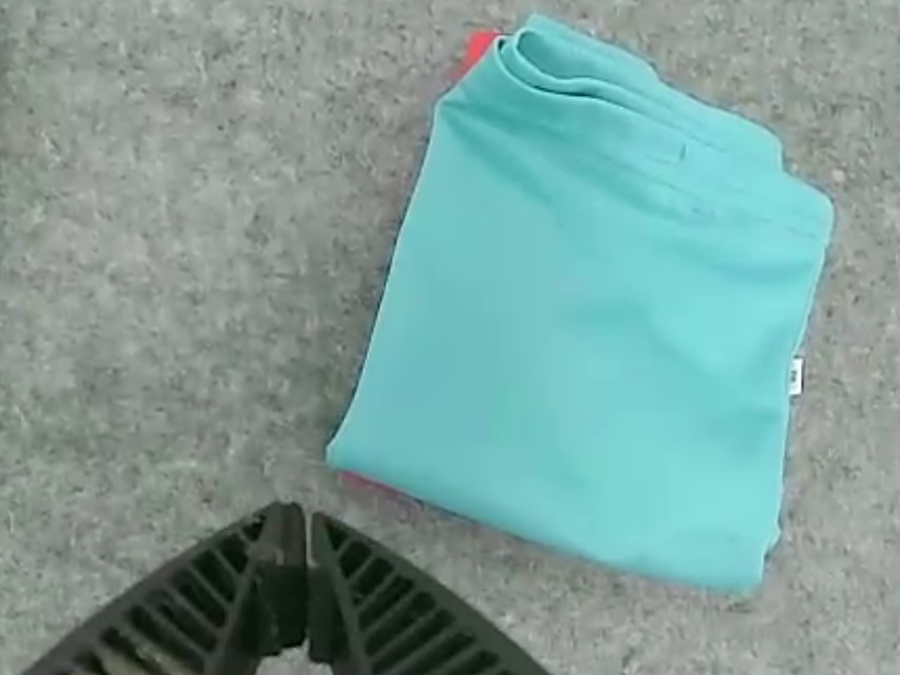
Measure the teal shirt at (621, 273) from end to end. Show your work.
Actual size ≈ 15.5 cm
Edges: (538, 540), (679, 92)
Size in pixels = sqrt((679 - 538)^2 + (540 - 92)^2) = 470 px
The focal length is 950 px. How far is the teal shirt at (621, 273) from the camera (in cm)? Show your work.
Depth = focal length * actual size / size in pixels = 950 * 15.5 / 470 = 31.3 cm
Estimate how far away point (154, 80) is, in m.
0.319
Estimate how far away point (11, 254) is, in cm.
29.7
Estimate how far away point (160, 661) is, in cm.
10.0
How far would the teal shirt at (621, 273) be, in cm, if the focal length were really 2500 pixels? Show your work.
Depth = focal length * actual size / size in pixels = 2500 * 15.5 / 470 = 82.4 cm
